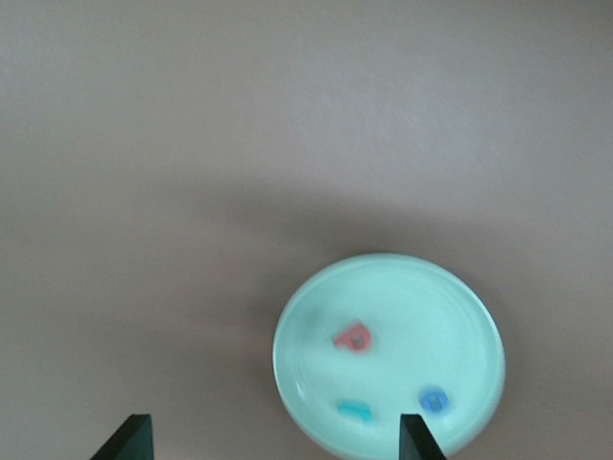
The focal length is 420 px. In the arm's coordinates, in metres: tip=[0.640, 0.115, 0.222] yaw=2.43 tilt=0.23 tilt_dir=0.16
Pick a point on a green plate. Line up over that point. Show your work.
Green plate: pixel (430, 314)
Spot straight below the gripper: (327, 276)
Offset right in the image ≈ 0.090 m
Offset up in the image ≈ -0.040 m
Image right, in the arm's axes = (cos(yaw), sin(yaw)) = (cos(2.43), sin(2.43)) = (-0.757, 0.653)
Image up, in the arm's axes = (-sin(yaw), cos(yaw)) = (-0.653, -0.757)
Move = offset right × image right + offset up × image up = 0.090 × (-0.757, 0.653) + (-0.040) × (-0.653, -0.757) = (-0.042, 0.089) m
New position = tip + move = (0.640, 0.115) + (-0.042, 0.089) = (0.598, 0.204) m
Length of the move = √((-0.042)² + 0.089²) = 0.098 m
Already lined up (within 0.02 m)? 0.098 ≥ 0.02, so no
